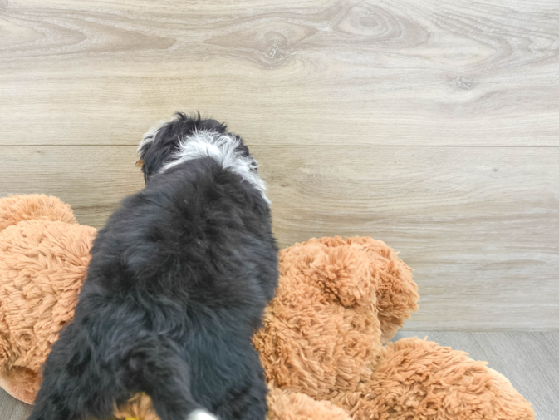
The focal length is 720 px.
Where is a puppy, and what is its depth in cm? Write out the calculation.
Position in the image: (173, 313)
Edges: (156, 412), (209, 120)
Span in the image = sqrt((209 - 156)^2 + (412 - 120)^2) = 297 px
True span: about 27.7 cm
Distance from the camera = focal length * true span / span in the image = 720 * 27.7 / 297 = 67.2 cm
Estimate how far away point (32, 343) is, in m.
0.762
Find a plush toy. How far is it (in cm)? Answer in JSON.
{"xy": [293, 353], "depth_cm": 73.1}
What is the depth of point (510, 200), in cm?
93.6
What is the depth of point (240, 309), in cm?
68.4
